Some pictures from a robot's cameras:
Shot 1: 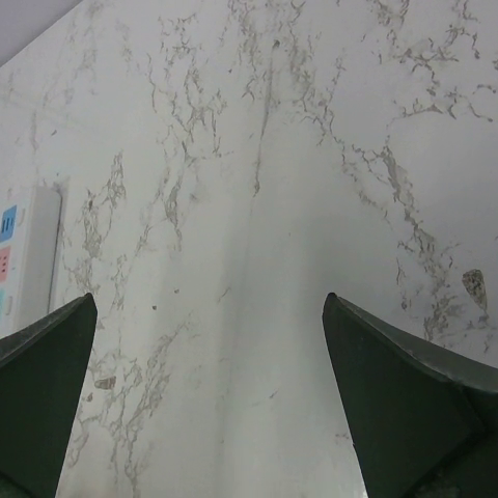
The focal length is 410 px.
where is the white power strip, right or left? left
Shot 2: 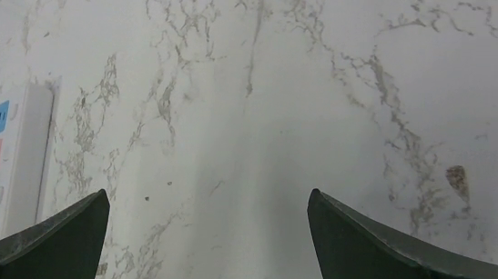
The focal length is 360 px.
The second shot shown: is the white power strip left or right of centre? left
